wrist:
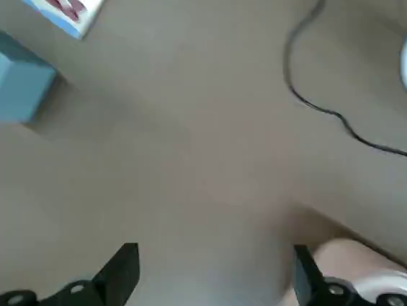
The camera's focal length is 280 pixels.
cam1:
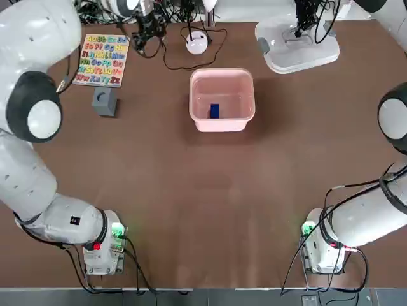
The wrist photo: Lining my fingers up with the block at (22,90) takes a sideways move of 10.4 inches left.
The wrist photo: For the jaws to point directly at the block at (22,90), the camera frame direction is up.
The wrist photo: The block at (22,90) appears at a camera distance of 14.0 inches.
